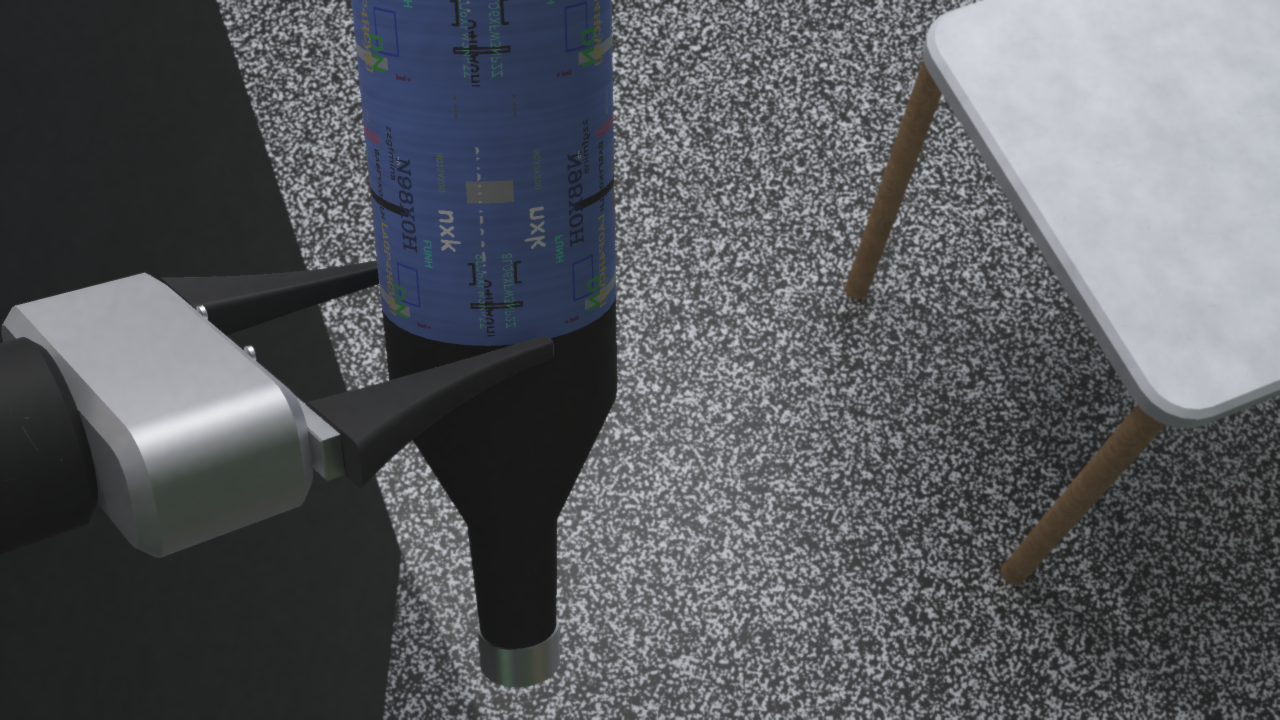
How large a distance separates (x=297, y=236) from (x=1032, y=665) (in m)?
0.97

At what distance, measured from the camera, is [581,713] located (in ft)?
4.76

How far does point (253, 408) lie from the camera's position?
361 mm

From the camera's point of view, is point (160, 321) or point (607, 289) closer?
point (160, 321)

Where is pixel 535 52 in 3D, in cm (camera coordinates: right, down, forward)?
(-2.9, -8.5, 39.1)

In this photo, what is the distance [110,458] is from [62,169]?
23.2 centimetres

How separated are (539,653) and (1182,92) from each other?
3.194 feet

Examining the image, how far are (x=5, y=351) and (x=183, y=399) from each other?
5.1 cm

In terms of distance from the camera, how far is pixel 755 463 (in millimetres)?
1582

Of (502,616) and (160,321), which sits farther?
(502,616)

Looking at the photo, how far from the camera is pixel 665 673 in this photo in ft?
4.83

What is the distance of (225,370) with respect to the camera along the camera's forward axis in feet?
1.23

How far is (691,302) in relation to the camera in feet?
5.49

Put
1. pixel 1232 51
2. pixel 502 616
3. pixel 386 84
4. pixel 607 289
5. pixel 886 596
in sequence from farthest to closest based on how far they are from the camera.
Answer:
pixel 886 596, pixel 1232 51, pixel 502 616, pixel 607 289, pixel 386 84

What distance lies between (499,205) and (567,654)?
112.6 centimetres

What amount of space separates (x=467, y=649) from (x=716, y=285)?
519 millimetres

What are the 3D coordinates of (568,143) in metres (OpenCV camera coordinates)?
(-0.021, -0.063, 0.409)

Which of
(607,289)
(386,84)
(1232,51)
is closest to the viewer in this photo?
(386,84)

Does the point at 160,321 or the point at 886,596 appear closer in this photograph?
the point at 160,321

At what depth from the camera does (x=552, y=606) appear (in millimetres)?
512

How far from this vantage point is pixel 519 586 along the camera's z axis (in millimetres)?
496

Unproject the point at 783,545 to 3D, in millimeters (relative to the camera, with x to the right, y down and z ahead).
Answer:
(156, 202, 1540)

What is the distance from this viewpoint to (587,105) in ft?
1.35
